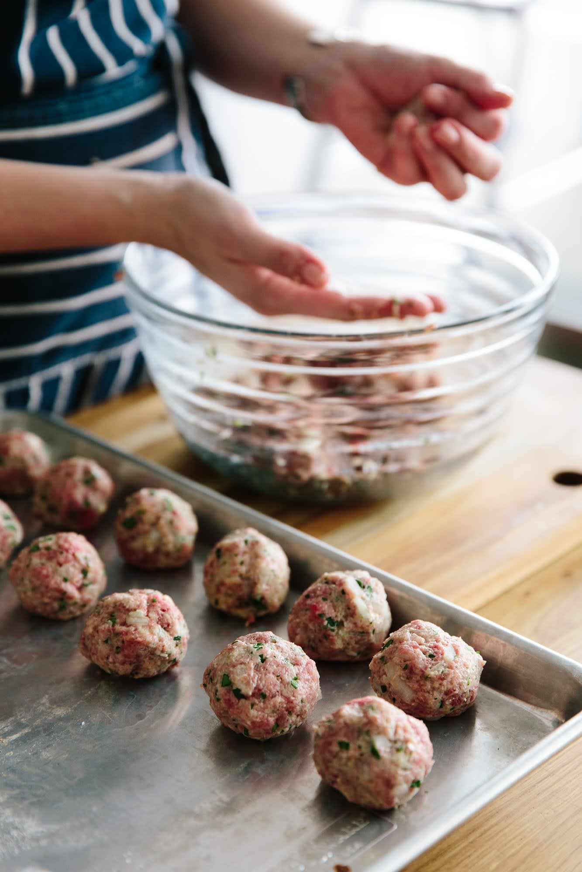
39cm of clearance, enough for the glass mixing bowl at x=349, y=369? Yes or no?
yes
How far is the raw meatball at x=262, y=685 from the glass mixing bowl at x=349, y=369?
17.6cm
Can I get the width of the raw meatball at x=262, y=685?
4.6cm
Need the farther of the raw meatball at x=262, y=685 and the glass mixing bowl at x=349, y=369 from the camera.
the glass mixing bowl
